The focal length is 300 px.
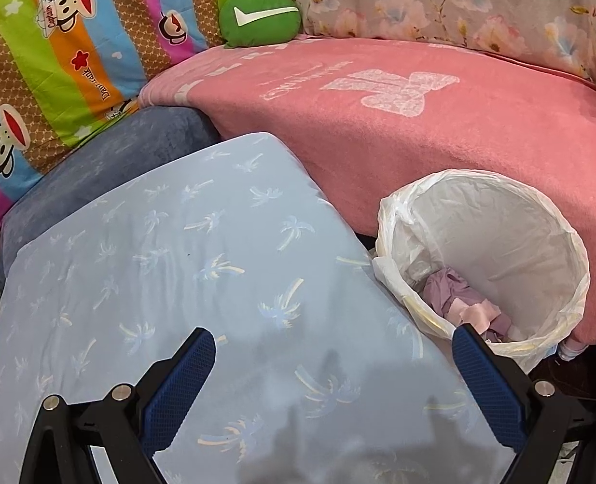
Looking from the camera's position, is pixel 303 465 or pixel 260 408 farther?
pixel 260 408

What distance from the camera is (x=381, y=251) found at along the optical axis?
0.270 meters

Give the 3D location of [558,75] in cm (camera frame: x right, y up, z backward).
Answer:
(75.8, 51.4, -52.0)

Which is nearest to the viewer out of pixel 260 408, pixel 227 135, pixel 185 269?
pixel 260 408

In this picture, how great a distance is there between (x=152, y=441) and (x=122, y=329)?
26.8 centimetres

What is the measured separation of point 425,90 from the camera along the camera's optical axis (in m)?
0.476

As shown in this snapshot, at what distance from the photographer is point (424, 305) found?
22.5 cm

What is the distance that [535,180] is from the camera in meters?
0.285

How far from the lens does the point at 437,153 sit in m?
0.367

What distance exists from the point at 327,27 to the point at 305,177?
0.991 m

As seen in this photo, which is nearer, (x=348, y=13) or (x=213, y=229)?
(x=213, y=229)

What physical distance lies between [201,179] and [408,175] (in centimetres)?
32.0

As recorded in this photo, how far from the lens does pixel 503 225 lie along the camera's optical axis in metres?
0.342

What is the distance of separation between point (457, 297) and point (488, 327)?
84mm

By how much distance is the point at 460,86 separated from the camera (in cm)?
48.1

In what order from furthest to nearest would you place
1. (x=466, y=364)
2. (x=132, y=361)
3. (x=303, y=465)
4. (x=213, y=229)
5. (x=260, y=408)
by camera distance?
(x=213, y=229) → (x=132, y=361) → (x=260, y=408) → (x=303, y=465) → (x=466, y=364)

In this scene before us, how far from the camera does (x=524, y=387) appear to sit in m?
0.059

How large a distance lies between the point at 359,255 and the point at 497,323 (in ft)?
0.793

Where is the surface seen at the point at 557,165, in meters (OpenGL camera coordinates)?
(0.353, 0.108, -0.283)

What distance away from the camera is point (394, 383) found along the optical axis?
0.656 feet

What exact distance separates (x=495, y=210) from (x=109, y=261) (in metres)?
0.542

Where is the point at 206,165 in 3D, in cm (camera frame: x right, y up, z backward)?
(-15.8, 12.8, -47.6)
